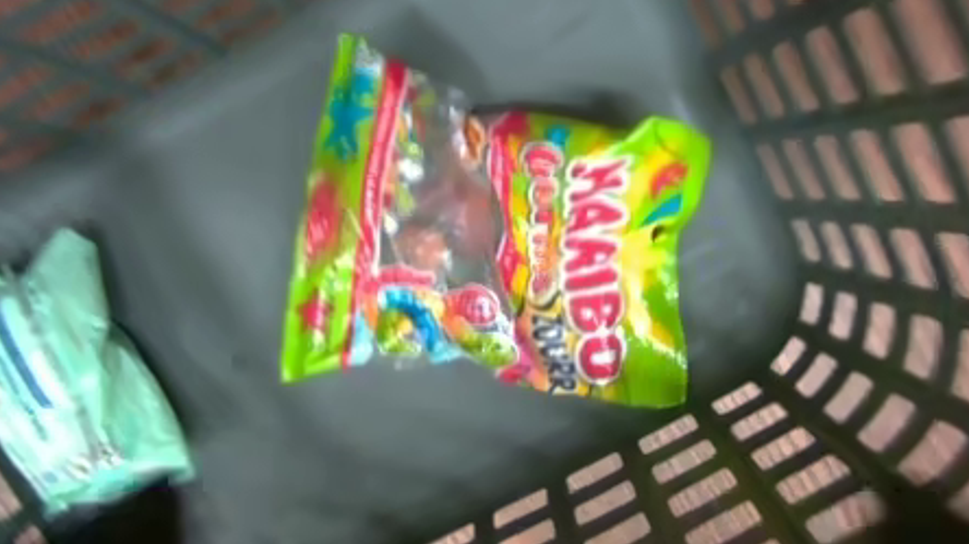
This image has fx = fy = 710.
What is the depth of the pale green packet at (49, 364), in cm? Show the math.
Physical size ≈ 11.1 cm
Edge pixels: (4, 266), (113, 502)
Size in the image = √((113 - 4)² + (502 - 266)²) = 260 px
Depth = focal length · physical size / size in the image = 710 · 11.1 / 260 = 30.3 cm
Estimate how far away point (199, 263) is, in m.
0.317
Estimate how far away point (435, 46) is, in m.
0.304
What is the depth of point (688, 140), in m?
0.278
